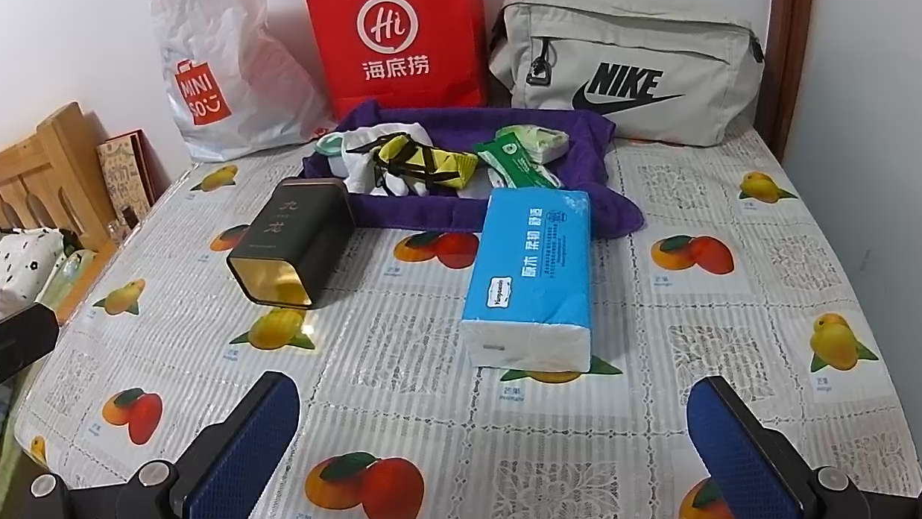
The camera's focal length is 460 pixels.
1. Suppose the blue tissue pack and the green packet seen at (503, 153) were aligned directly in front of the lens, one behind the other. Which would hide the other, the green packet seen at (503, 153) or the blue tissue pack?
the blue tissue pack
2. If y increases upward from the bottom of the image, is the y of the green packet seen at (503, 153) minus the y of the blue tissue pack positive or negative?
positive
